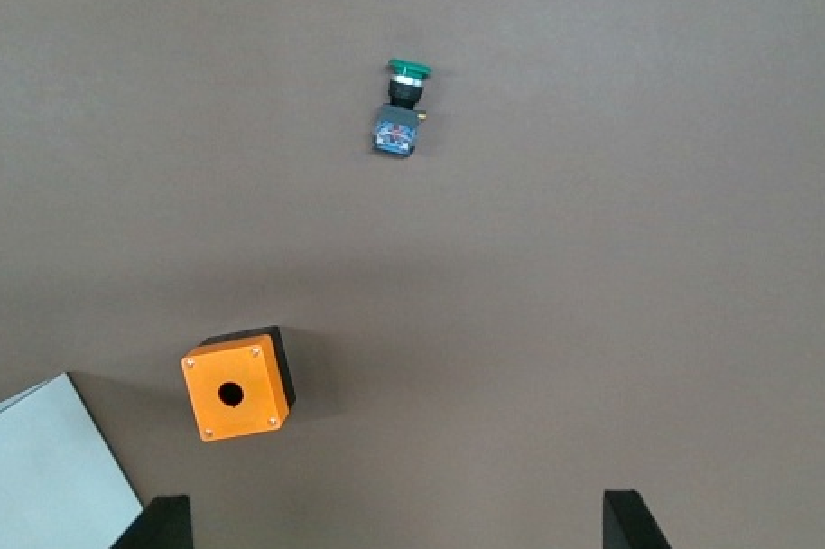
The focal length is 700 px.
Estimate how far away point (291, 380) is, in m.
0.660
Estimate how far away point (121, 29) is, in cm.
61.1
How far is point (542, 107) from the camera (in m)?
0.615
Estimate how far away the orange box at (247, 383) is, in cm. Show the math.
Actual size ~ 8.8 cm
Edge pixels: (189, 396), (290, 374)
Size in the image = sqrt((290 - 189)**2 + (396 - 374)**2) = 103 px
Depth = focal length * actual size / size in the image = 700 * 8.8 / 103 = 59.8 cm
